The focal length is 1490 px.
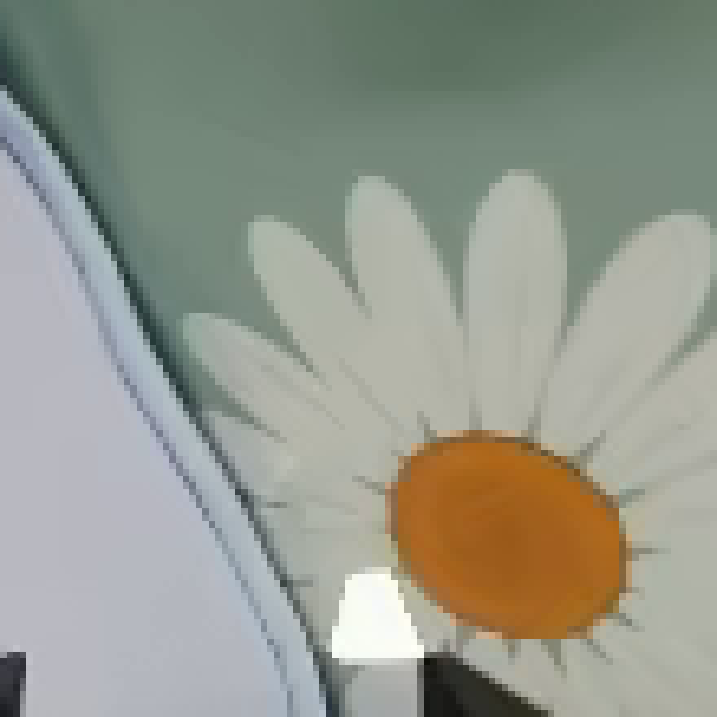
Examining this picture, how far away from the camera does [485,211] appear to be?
210 mm

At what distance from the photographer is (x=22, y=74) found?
23.3 centimetres

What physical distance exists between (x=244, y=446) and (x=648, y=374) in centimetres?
7.2

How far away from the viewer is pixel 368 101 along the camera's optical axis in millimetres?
210

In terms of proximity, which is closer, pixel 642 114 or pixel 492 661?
pixel 642 114

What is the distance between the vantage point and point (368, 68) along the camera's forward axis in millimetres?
208

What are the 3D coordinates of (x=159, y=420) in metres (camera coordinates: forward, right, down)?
(0.254, -0.034, 0.011)

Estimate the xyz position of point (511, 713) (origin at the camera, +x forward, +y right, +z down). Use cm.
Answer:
(17.3, 1.8, 4.1)

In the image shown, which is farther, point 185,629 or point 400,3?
point 185,629

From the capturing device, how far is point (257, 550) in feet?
0.85

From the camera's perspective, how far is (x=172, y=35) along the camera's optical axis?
0.22 metres

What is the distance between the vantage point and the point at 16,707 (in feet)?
0.58

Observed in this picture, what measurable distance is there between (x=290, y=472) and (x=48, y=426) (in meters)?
0.05

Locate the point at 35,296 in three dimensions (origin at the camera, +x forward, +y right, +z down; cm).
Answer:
(25.4, -5.5, -1.1)

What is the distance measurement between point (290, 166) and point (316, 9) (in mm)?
24

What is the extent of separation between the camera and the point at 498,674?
0.821ft

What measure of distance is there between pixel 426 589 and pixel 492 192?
73mm

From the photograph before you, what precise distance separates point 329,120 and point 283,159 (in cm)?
1.0

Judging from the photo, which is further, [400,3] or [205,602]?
[205,602]

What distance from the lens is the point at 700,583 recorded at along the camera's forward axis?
224 mm
